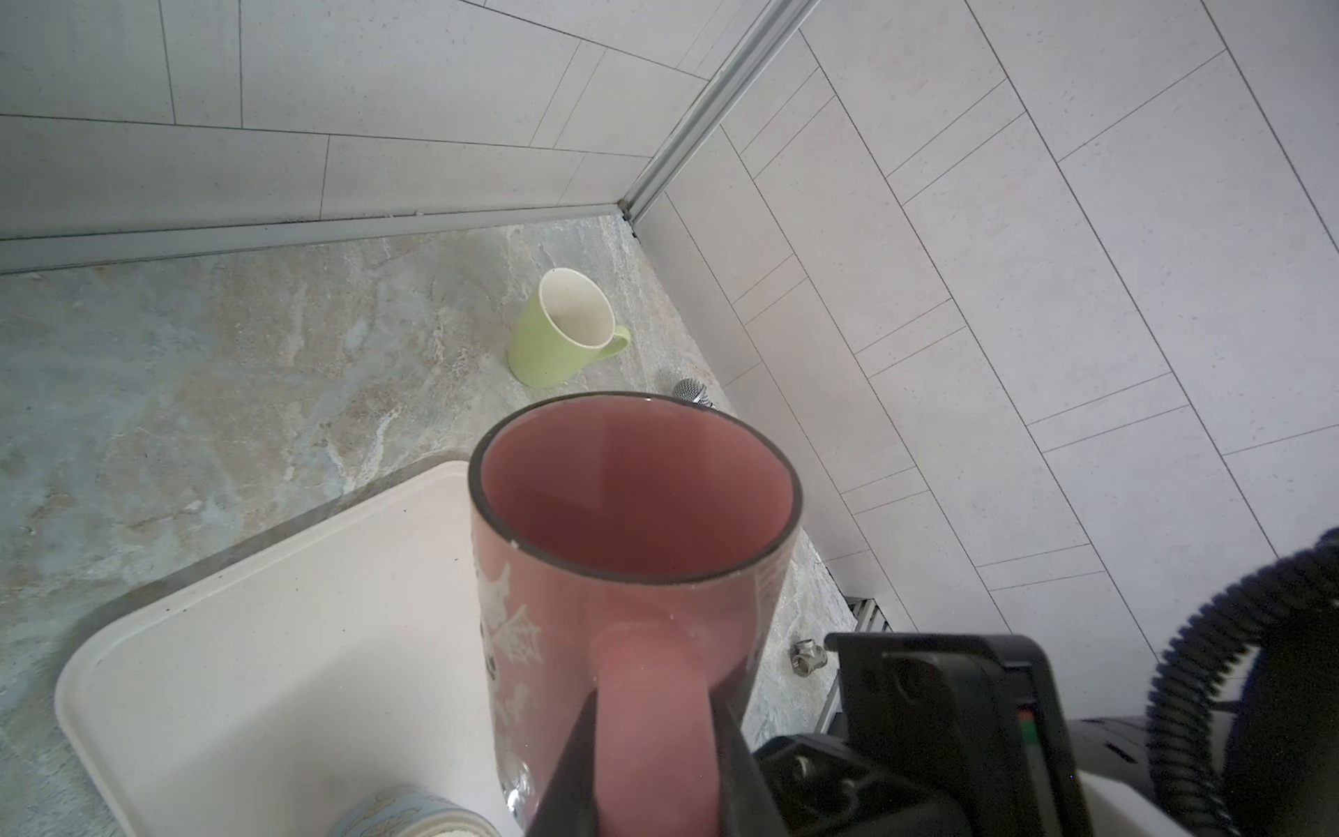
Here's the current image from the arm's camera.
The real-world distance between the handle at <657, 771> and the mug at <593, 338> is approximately 434 mm.
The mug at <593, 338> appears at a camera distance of 472 mm.
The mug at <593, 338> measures 114 mm across.
